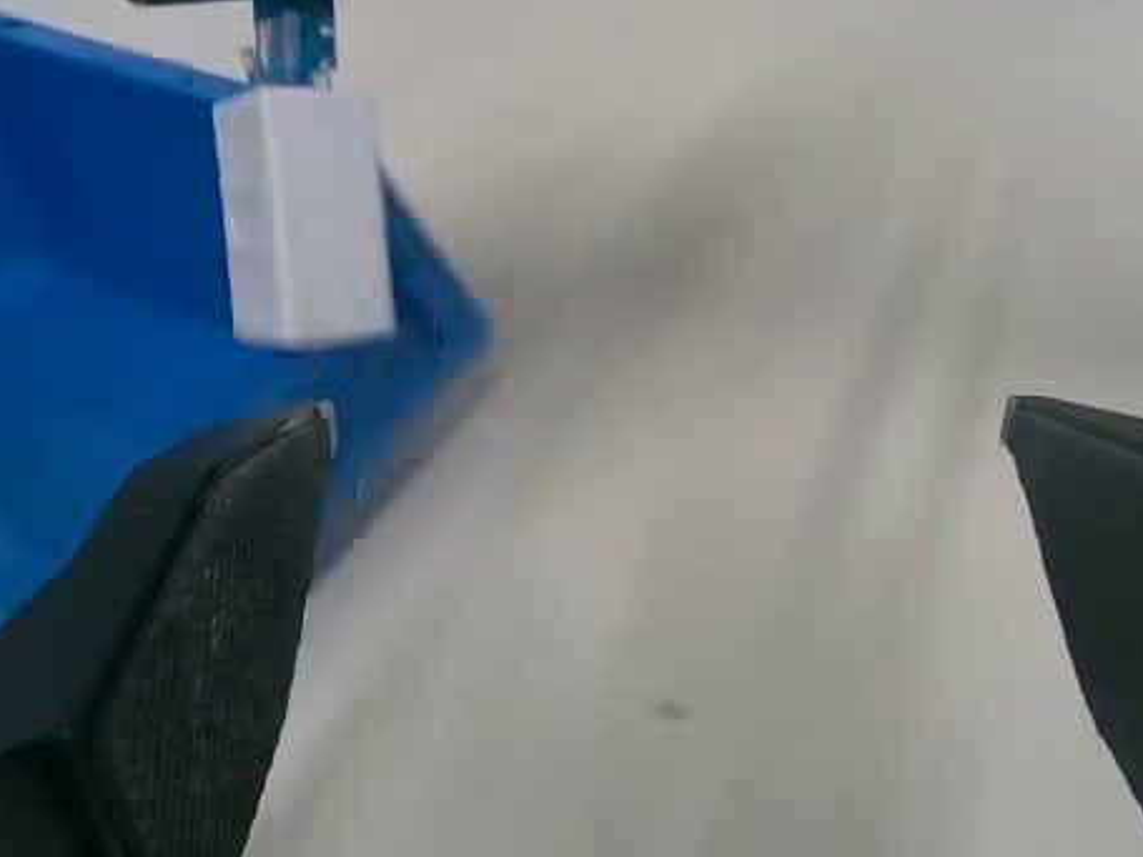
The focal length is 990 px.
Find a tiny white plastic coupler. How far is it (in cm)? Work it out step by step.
Position in the image: (302, 221)
Opposite edges: (292, 85), (316, 347)
Apparent span = √((316 - 292)² + (347 - 85)²) = 263 px
Actual span ≈ 3.7 cm
Depth = focal length × actual span / apparent span = 990 × 3.7 / 263 = 13.9 cm
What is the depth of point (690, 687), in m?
0.204
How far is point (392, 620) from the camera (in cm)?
21.4
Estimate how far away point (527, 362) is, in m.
0.278
